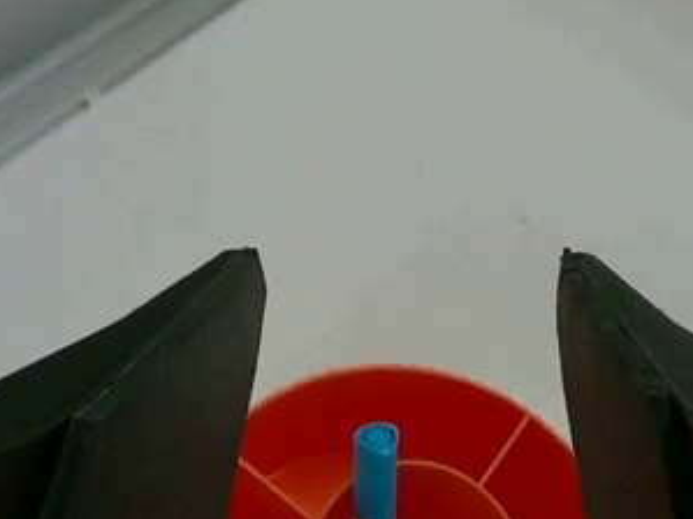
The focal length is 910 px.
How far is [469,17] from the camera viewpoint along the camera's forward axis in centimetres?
56.2

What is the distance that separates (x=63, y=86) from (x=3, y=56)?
0.149 feet

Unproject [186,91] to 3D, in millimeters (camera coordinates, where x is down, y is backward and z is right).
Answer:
(-92, -501, -87)

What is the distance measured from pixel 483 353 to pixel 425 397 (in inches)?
4.54

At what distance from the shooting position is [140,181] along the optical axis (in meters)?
0.47

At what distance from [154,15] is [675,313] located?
34.5 centimetres

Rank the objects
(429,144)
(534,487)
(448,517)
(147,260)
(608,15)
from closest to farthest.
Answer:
1. (448,517)
2. (534,487)
3. (147,260)
4. (429,144)
5. (608,15)

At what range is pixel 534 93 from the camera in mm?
531

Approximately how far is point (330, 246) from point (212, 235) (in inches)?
2.26

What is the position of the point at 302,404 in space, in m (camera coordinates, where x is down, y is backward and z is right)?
(0.048, -0.318, -0.014)

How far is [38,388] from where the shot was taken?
0.311 feet

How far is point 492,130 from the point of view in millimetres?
510

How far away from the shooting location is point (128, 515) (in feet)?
0.31

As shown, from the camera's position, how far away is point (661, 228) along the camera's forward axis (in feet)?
1.59

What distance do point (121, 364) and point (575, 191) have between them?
424 millimetres

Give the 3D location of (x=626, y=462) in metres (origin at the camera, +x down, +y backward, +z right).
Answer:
(0.021, -0.092, 0.029)

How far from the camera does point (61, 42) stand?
0.54 meters

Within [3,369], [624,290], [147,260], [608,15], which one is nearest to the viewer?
[624,290]

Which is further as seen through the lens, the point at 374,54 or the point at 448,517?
the point at 374,54

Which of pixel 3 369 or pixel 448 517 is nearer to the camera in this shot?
pixel 448 517

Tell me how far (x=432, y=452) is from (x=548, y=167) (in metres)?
0.22

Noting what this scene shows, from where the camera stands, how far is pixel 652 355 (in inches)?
3.74

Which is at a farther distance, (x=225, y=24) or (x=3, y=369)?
(x=225, y=24)
